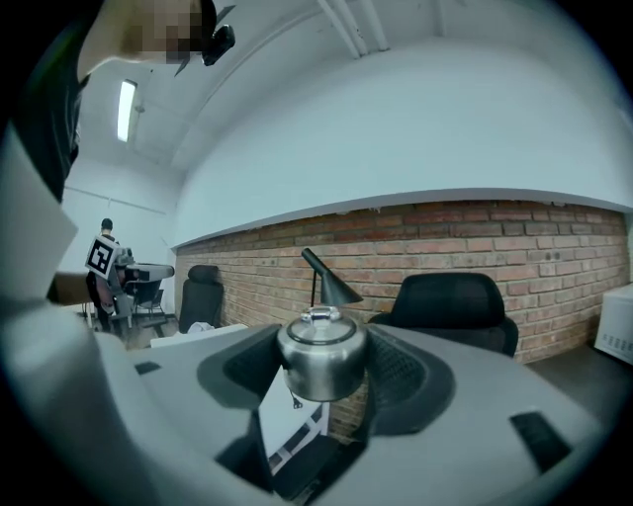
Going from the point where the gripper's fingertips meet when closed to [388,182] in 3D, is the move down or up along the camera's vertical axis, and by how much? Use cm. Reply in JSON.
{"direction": "up", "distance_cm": 29.9}

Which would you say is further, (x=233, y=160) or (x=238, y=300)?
(x=233, y=160)

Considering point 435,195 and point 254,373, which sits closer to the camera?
point 254,373

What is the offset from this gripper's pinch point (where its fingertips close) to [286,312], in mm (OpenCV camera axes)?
(-191, 293, 672)

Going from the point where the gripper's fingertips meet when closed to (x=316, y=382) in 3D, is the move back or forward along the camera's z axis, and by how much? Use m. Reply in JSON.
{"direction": "back", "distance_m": 0.037}

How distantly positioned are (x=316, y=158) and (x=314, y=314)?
0.754m

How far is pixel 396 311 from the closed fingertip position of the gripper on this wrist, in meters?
0.423

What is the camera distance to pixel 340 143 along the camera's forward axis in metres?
0.607

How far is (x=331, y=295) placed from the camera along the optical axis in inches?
18.28

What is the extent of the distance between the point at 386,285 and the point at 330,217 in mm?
407

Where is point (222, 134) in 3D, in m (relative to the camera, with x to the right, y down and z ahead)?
(-1.503, -1.744, 1.649)

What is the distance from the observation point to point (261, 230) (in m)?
0.974

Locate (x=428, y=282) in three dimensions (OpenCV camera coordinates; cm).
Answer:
(34.5, 10.2, 41.6)

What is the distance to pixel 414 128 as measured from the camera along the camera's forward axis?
0.448 metres

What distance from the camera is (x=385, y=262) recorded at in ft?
1.909

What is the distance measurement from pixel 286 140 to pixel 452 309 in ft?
3.835

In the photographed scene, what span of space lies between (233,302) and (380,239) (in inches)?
44.68

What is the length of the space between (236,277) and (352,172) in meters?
1.070

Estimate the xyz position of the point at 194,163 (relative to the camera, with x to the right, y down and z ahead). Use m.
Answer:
(-2.653, -1.814, 2.262)

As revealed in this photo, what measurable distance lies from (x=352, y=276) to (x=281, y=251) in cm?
44.7

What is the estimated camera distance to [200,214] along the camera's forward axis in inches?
54.60

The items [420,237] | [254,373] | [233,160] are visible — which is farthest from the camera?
[233,160]

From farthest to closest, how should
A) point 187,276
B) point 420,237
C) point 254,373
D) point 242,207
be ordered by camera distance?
1. point 187,276
2. point 242,207
3. point 420,237
4. point 254,373

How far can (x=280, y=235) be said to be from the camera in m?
0.881

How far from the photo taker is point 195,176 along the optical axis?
1.957 m

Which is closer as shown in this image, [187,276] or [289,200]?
[289,200]

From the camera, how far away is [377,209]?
625 millimetres
